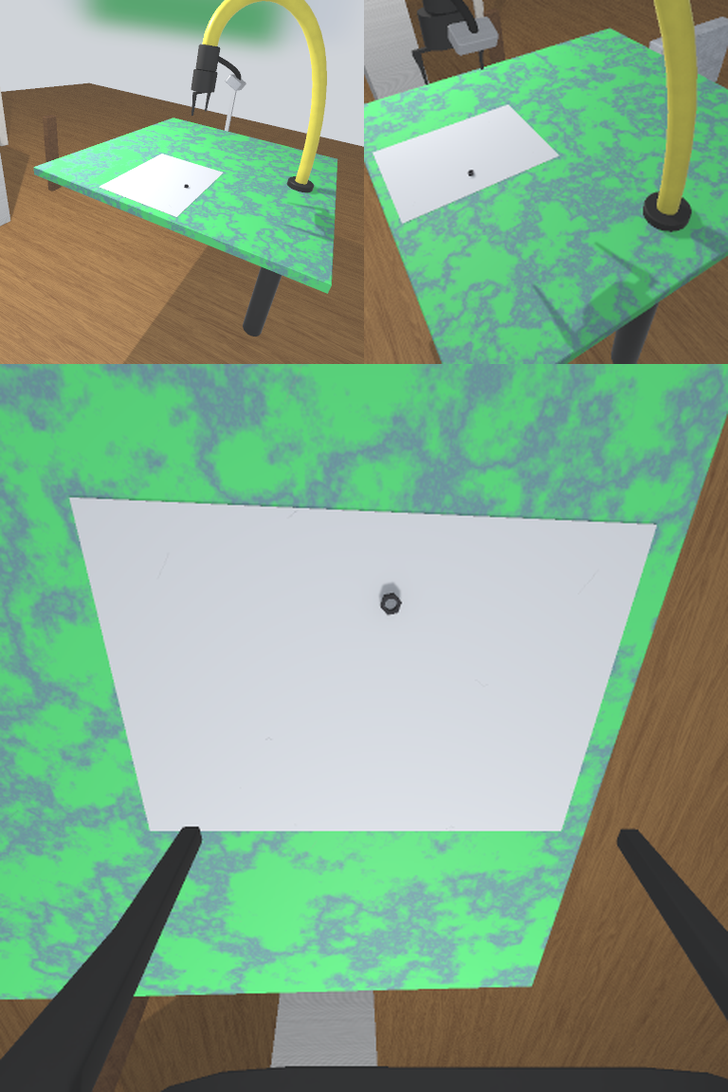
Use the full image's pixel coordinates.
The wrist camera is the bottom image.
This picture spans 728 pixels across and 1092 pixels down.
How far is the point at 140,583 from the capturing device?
313mm

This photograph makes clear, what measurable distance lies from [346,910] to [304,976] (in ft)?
0.380

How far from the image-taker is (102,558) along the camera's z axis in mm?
305

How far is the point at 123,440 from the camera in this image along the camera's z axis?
275 mm

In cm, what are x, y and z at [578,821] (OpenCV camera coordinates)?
(20.0, 8.7, 42.9)

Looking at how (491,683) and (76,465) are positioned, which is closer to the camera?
(76,465)

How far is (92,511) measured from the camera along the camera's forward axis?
11.48 inches

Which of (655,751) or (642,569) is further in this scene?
(655,751)

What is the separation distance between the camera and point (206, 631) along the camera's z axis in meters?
0.330

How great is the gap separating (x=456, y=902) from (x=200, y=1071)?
2197 millimetres

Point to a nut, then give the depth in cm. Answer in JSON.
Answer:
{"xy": [390, 610], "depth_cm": 32.3}

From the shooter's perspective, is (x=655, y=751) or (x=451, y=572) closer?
(x=451, y=572)

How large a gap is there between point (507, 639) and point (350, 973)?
1.338ft

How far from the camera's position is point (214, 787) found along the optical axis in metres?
0.395

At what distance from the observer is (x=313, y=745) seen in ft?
1.242

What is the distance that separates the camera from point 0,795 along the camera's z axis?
0.393 m

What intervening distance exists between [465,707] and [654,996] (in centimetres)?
221.7

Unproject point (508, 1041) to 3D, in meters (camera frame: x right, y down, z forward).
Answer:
(0.636, 1.371, 2.022)
